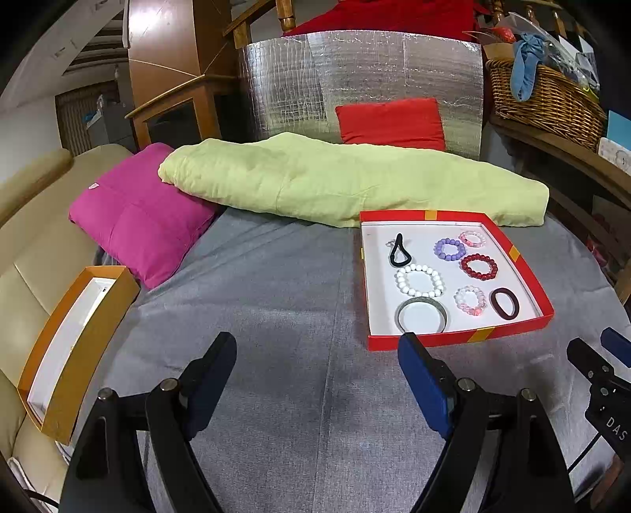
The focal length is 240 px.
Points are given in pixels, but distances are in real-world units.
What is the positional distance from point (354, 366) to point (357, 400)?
3.9 centimetres

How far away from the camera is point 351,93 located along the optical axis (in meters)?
0.763

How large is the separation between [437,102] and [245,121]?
0.807 meters

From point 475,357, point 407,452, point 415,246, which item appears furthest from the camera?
point 415,246

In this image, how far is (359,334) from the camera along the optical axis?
27.2 centimetres

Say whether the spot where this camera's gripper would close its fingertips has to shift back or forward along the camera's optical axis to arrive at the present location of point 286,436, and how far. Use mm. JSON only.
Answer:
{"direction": "forward", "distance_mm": 57}

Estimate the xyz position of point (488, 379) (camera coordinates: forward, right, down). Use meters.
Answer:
(0.192, 0.187, 0.117)

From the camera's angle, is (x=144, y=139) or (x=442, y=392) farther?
(x=144, y=139)

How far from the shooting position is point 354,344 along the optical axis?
10.35 inches

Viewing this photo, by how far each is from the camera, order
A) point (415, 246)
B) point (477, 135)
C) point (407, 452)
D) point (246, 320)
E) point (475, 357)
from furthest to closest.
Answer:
point (477, 135) → point (415, 246) → point (246, 320) → point (475, 357) → point (407, 452)

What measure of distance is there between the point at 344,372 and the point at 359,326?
0.065 meters

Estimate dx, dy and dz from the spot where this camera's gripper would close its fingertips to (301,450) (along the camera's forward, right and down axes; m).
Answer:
(0.046, -0.012, 0.128)

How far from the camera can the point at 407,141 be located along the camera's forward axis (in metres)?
0.750

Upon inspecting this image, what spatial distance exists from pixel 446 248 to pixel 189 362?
418 mm

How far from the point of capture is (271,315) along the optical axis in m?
0.308

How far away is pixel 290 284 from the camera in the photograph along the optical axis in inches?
13.85

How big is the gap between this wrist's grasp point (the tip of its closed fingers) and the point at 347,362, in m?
0.136

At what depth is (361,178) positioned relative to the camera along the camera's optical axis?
42.7 cm

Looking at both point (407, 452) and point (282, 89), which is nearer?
point (407, 452)

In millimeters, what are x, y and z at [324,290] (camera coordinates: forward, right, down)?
(336, 13, 27)

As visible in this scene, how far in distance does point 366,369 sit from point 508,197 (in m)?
0.465

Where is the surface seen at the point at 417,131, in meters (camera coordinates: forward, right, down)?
(0.732, 0.381, -0.517)

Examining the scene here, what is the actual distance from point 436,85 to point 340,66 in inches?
15.30

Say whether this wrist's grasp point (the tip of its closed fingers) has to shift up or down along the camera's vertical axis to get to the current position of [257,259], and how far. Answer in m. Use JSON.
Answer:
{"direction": "up", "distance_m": 0.054}

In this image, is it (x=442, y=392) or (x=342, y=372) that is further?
(x=342, y=372)

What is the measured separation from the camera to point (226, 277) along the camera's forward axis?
37.3 cm

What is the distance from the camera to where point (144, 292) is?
0.382m
